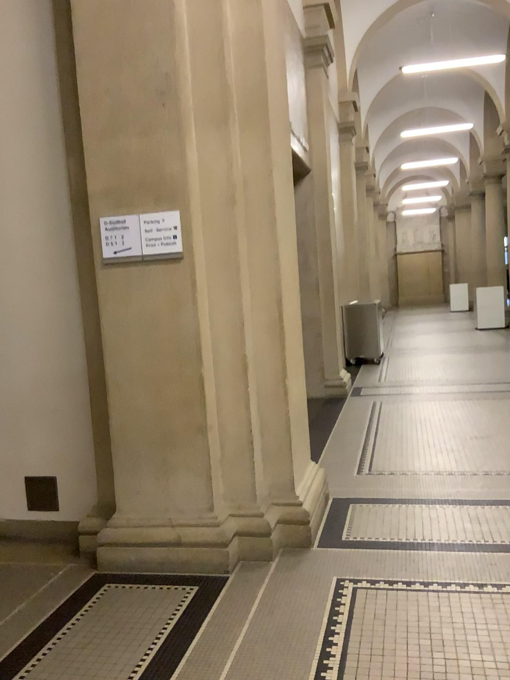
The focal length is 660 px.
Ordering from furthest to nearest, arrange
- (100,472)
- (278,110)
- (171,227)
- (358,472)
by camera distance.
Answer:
1. (358,472)
2. (100,472)
3. (278,110)
4. (171,227)

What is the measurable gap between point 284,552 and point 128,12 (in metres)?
2.82

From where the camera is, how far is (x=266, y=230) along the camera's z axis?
138 inches

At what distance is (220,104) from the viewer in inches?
131

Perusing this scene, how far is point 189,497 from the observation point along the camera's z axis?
3421 mm

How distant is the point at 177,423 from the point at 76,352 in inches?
32.7

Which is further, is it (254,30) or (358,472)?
(358,472)

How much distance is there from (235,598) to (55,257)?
82.6 inches

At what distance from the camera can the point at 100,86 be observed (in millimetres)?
3271

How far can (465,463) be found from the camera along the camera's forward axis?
4.67 metres

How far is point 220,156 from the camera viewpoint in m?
3.36

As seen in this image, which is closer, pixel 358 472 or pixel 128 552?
pixel 128 552

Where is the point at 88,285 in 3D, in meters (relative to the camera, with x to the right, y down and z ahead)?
(-0.93, -0.30, 3.66)

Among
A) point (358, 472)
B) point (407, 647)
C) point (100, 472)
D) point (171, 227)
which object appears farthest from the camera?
point (358, 472)

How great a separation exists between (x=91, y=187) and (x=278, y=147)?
1.00m

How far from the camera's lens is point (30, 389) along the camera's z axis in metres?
3.85

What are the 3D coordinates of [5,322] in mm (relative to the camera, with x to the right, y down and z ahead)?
(-1460, -103, 3838)

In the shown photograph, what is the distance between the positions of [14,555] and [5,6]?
3.08 m

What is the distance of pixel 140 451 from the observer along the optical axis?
3406mm

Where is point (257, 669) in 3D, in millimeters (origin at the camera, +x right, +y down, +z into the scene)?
(8, 1210, 2415)

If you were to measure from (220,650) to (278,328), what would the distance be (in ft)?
5.48

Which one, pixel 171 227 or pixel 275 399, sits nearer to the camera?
pixel 171 227

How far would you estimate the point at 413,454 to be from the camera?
16.4 ft
